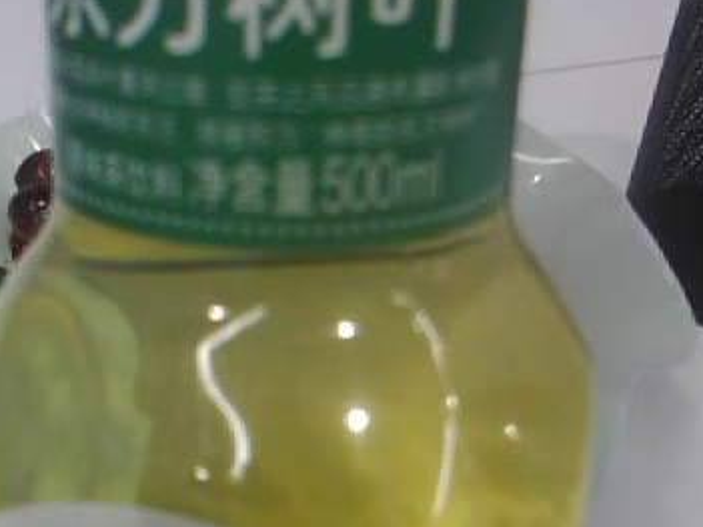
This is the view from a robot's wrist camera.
(1) Which sits in front relative to the camera, the spot at pixel column 591, row 21 or the spot at pixel column 637, row 197?
Solution: The spot at pixel column 637, row 197.
(2) I'd like the distance from the camera to the spot at pixel column 27, row 163. No need to be exact. Don't use digits.
Solution: Twenty-nine centimetres.
(3) Can you tell if the spot at pixel column 595, row 289 is more than 10 centimetres away from the camera?
Solution: Yes.
(4) At what distance from the camera does the spot at pixel column 5, row 155 appear? No need to be exact. Don't use digits.
Solution: Thirty centimetres.
(5) Of the spot at pixel column 621, row 47 and the spot at pixel column 621, row 341, which lies nearer to the camera?
Solution: The spot at pixel column 621, row 341.
(6) Can you measure the spot at pixel column 595, row 289 to the spot at pixel column 621, row 341? No need to be exact. Don't use digits.
Solution: Two centimetres.
